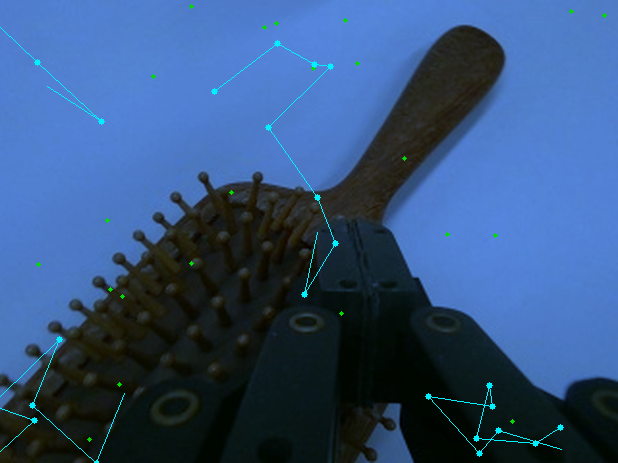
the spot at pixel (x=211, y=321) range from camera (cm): 10.9
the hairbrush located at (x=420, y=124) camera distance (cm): 15.2
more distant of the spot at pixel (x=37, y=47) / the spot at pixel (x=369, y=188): spot at pixel (x=37, y=47)
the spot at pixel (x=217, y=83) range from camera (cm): 18.6
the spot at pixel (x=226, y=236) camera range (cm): 11.9
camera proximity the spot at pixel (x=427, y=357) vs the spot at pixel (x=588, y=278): spot at pixel (x=427, y=357)
